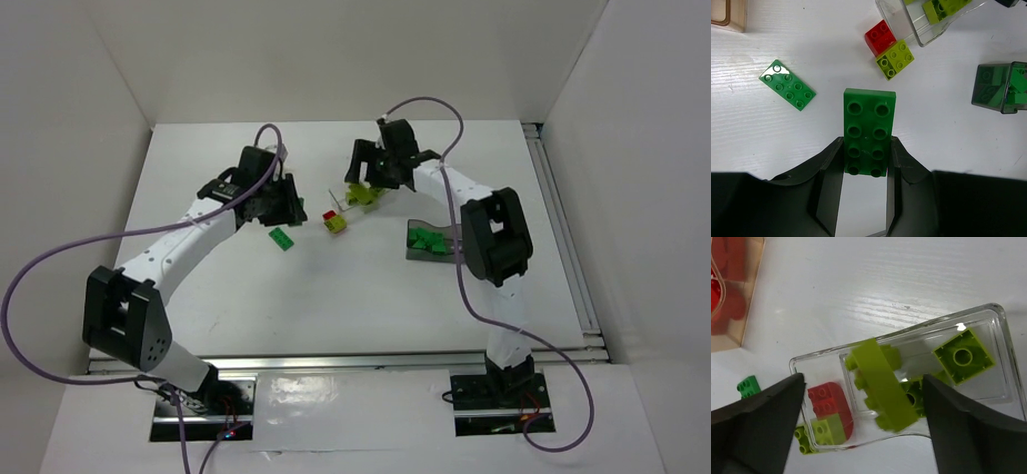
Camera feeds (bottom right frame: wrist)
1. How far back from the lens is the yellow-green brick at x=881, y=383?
0.175 metres
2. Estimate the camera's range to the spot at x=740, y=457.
0.077 metres
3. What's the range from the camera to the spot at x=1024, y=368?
0.169 metres
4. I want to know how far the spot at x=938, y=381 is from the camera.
0.127 metres
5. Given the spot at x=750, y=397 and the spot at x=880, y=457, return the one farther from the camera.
The spot at x=880, y=457
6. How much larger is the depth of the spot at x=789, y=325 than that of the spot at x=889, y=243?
0.074 metres
